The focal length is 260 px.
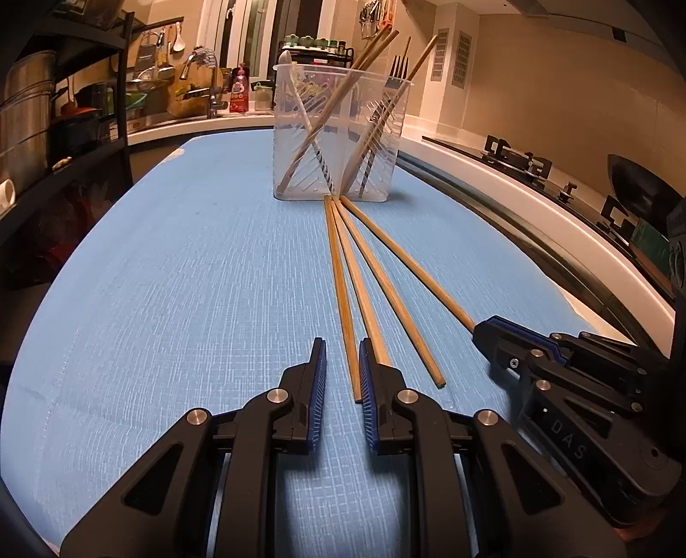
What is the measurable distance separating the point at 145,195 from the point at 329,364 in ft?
1.145

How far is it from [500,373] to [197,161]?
0.540 m

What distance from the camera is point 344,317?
151 mm

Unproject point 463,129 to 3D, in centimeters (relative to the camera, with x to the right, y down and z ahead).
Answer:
(56.4, -70.5, 100.4)

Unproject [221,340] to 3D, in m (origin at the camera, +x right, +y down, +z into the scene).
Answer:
(-0.066, 0.033, 0.128)

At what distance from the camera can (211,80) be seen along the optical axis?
0.873m

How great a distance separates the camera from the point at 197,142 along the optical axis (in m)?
0.564

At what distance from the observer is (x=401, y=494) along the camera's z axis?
7.7 centimetres

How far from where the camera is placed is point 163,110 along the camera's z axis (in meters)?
0.948

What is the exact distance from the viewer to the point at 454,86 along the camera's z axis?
86.7 centimetres

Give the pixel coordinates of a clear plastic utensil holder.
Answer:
(338, 133)

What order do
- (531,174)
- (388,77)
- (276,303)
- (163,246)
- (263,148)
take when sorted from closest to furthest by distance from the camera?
(276,303)
(163,246)
(388,77)
(531,174)
(263,148)

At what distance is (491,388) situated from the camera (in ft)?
0.397

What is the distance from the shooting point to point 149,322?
12.7 centimetres

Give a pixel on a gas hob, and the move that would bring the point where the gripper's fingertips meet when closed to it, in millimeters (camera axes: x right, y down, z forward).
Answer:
[519, 159], offset (471, -356, 407)

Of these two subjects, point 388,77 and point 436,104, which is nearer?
point 388,77

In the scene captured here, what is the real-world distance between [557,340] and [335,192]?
0.880 ft

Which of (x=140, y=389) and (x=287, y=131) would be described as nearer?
(x=140, y=389)

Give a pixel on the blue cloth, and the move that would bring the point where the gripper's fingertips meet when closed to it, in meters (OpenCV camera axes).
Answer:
(193, 279), offset (-0.105, -0.035, 0.032)

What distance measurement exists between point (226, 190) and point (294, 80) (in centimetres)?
15.9
